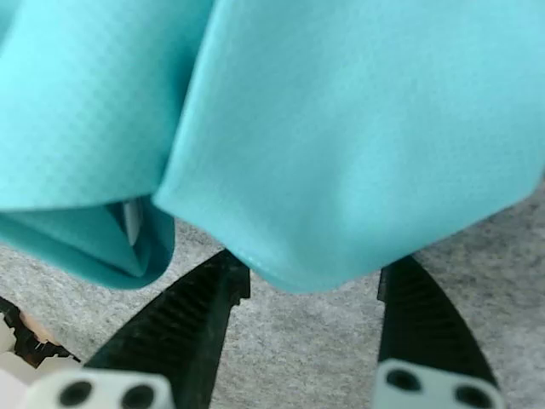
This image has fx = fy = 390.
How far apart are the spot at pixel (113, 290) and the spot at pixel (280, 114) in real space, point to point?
14.2cm
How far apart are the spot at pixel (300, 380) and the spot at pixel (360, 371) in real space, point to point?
3.1cm
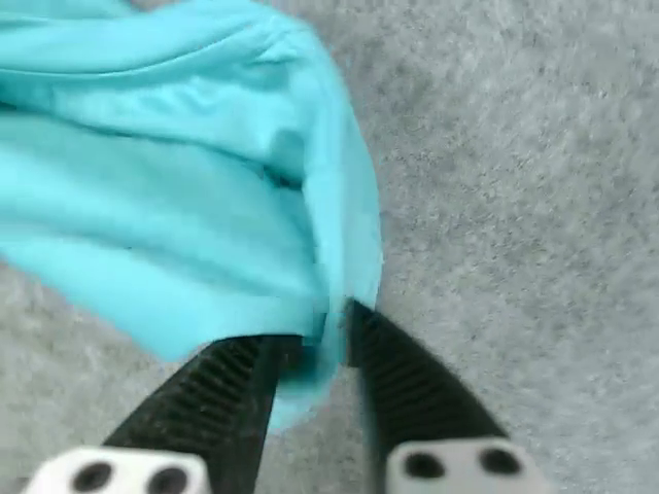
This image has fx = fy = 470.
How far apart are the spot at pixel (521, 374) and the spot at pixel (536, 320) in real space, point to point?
3.3cm
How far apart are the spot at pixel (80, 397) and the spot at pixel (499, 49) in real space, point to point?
26.3cm
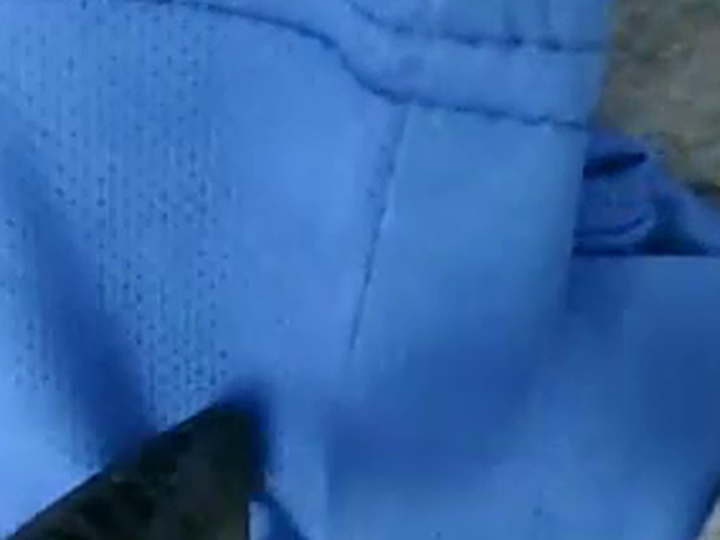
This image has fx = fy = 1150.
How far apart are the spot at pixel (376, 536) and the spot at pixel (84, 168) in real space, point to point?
5.2cm
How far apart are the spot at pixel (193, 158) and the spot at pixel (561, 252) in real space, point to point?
4.2cm
